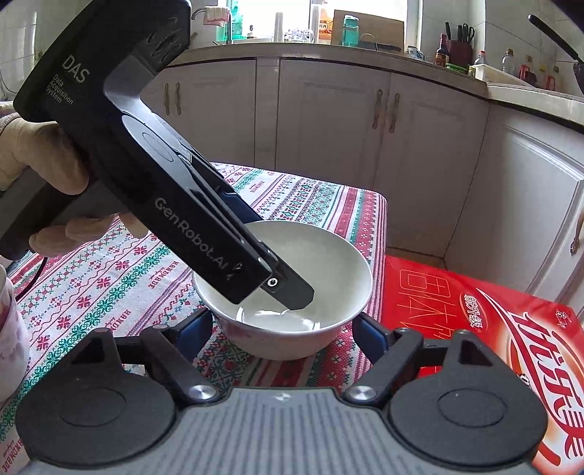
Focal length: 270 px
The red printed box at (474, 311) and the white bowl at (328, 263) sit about 0.173 meters from each other.
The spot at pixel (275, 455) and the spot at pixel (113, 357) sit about 0.061 meters from each other.
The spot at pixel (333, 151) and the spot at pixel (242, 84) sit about 0.423 meters from each other.
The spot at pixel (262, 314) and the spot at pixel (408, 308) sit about 0.136 meters from each other.
